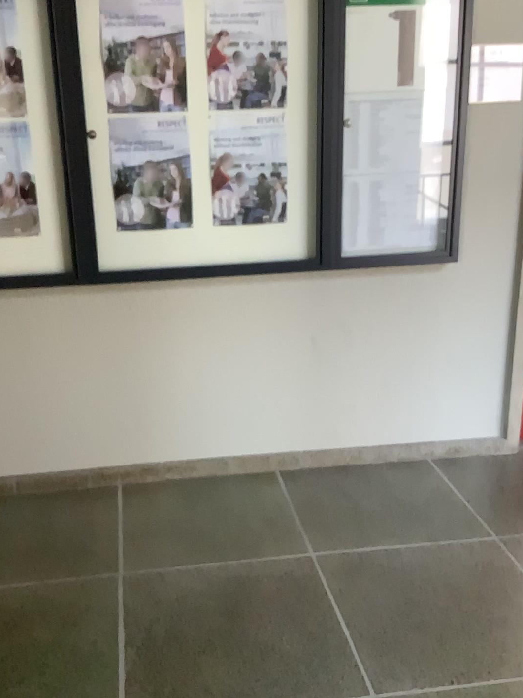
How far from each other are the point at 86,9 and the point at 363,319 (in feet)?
5.27

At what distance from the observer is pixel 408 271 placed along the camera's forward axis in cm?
331

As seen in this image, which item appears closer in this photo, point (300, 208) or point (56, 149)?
point (56, 149)

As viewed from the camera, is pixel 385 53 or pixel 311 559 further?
pixel 385 53

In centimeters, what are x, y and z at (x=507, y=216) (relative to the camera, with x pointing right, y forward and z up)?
(101, 328, 54)

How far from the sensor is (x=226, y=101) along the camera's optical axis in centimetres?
296

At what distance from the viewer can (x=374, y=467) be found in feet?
11.3

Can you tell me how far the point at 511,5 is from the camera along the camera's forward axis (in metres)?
3.02

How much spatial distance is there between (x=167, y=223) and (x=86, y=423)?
896mm

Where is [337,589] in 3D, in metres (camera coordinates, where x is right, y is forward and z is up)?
(0.25, 2.62, -0.78)

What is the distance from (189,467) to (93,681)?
49.4 inches

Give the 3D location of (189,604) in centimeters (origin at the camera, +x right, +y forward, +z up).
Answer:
(-23, 253, -81)

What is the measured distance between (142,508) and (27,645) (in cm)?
84

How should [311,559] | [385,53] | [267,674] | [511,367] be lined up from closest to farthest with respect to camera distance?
[267,674] < [311,559] < [385,53] < [511,367]

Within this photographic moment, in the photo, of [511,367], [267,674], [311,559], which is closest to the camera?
[267,674]

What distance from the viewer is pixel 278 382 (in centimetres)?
336

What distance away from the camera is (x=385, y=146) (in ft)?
10.2

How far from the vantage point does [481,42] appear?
10.0 feet

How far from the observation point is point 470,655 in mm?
2321

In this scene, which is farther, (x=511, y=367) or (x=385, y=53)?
(x=511, y=367)

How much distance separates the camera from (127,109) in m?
2.90

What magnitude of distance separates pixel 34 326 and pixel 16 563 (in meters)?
0.91

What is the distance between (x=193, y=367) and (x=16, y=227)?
90 centimetres
